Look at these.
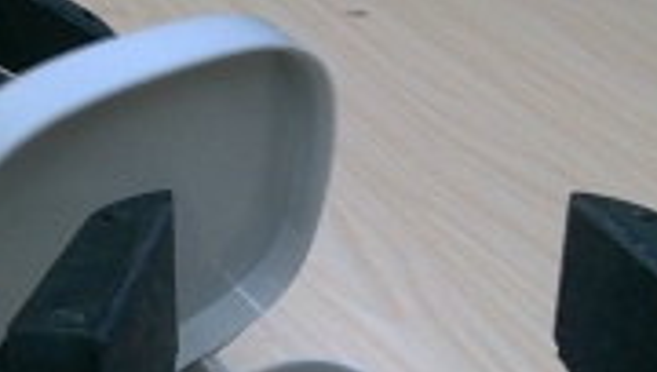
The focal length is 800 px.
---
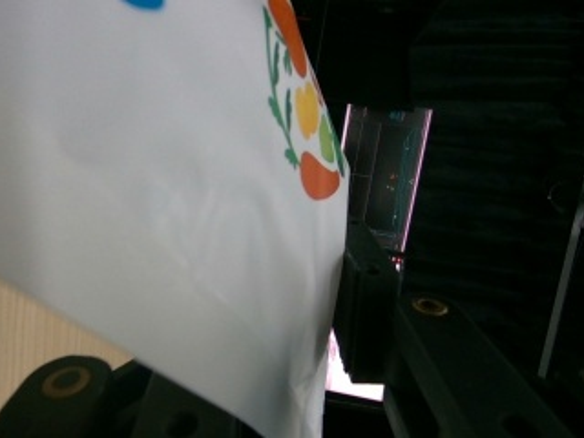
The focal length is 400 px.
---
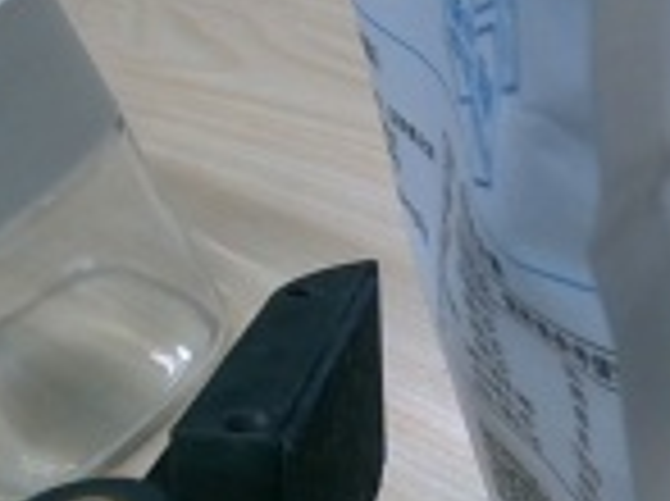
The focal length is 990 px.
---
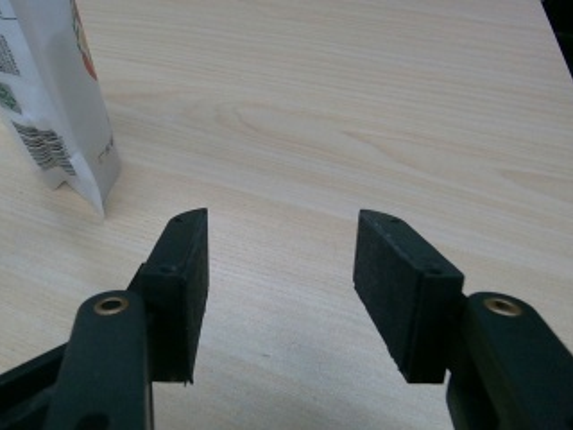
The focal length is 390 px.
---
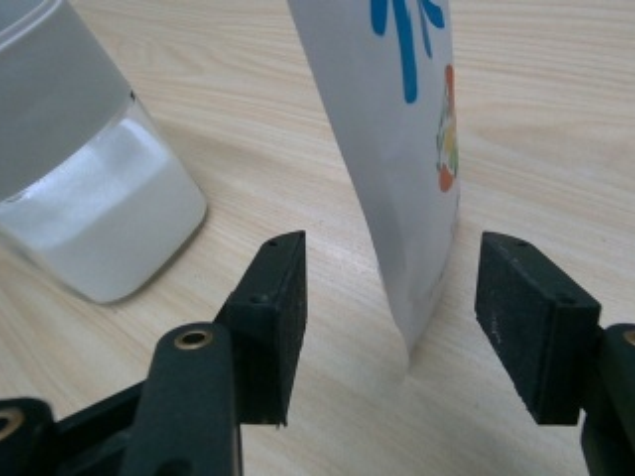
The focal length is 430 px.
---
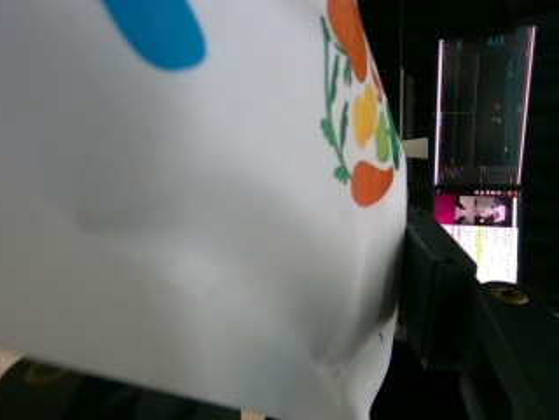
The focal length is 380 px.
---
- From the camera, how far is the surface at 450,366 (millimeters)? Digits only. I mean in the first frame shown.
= 302
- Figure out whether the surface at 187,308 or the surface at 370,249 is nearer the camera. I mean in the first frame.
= surface at 187,308
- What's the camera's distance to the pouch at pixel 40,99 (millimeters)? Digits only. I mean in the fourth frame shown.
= 134
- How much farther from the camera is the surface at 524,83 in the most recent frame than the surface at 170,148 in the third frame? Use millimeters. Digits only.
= 1814
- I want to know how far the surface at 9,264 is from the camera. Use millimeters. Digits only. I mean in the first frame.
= 120
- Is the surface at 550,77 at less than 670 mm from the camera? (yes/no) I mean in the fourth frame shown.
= Yes
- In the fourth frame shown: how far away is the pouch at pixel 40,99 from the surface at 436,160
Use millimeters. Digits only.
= 197
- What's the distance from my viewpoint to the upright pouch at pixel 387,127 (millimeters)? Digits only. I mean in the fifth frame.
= 72
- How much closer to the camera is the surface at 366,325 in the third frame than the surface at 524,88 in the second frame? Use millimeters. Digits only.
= 2156
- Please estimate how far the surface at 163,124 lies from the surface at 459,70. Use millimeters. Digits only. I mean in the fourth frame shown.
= 221
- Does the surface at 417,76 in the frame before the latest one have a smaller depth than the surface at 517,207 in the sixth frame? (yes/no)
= Yes
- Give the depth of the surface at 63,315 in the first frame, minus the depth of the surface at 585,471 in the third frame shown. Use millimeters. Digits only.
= -22
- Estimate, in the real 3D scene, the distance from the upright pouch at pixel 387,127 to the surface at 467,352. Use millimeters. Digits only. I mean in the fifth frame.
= 98
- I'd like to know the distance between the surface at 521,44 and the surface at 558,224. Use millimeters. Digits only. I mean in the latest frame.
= 1175
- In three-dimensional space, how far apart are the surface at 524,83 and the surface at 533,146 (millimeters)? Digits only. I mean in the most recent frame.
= 431
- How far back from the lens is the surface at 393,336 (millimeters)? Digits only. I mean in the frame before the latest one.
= 152
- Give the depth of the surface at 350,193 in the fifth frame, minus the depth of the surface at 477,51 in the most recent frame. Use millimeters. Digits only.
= -1981
